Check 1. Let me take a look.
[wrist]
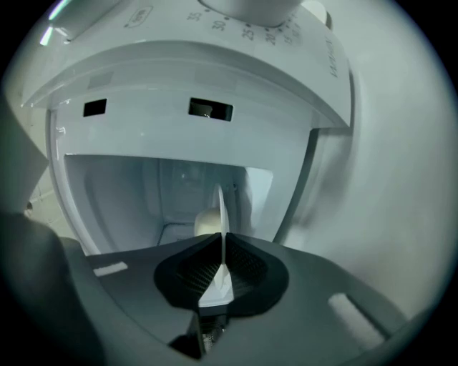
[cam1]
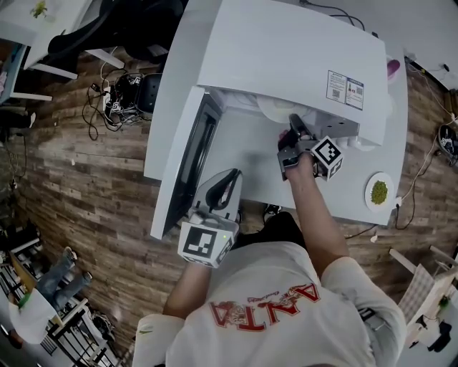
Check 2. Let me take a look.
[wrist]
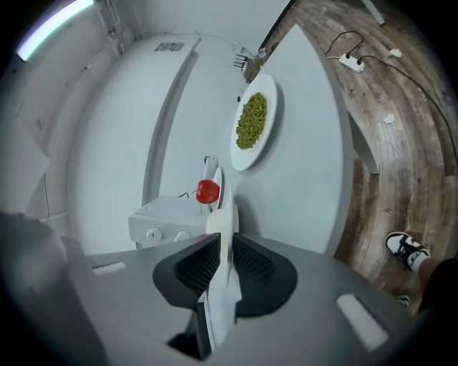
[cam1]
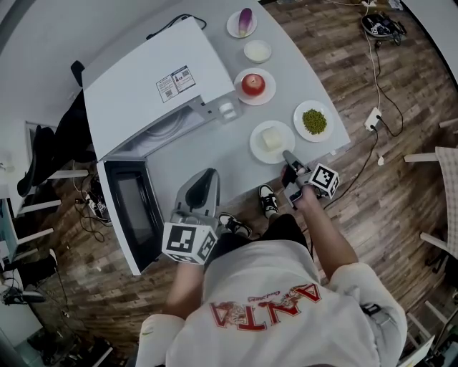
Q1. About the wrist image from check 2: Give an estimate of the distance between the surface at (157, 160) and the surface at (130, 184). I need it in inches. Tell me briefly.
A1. roughly 17.6 inches

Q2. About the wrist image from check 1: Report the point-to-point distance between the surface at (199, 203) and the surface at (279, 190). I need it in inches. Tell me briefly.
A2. They're about 12.7 inches apart.

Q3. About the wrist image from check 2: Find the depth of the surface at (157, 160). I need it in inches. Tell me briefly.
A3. 49.0 inches.

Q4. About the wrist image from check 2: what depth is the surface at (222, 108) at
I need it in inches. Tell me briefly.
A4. It's about 57.2 inches away.

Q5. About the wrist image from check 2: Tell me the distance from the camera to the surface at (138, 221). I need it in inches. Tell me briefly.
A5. 9.0 inches.

